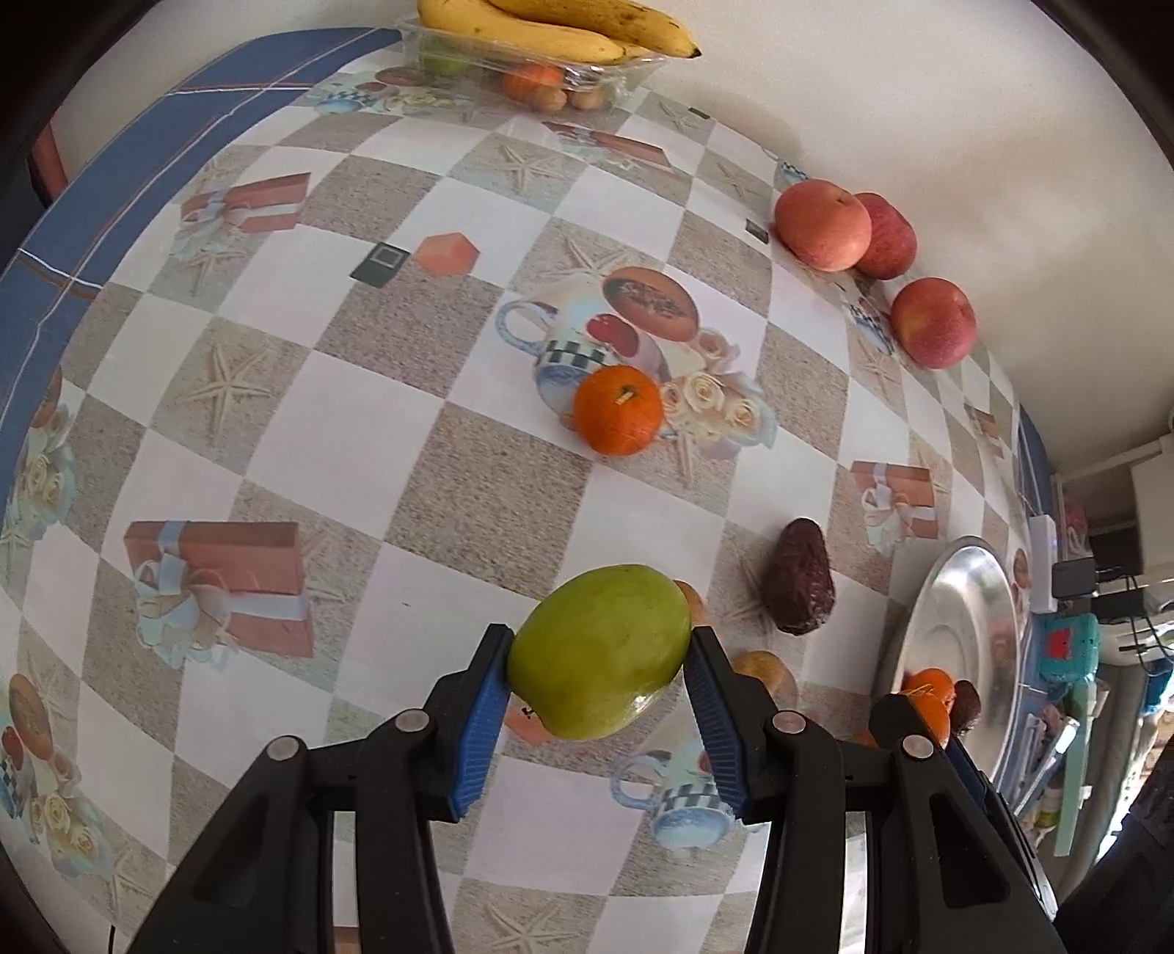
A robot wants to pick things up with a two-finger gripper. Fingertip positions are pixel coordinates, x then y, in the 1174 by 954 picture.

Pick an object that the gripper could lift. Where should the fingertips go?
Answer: [[760, 518], [810, 638]]

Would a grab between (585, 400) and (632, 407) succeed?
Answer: No

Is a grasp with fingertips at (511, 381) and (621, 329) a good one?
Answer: No

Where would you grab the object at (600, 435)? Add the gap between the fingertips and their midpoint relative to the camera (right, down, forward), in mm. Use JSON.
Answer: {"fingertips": [[558, 372], [661, 465]], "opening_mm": 58, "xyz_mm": [7, -40, 182]}

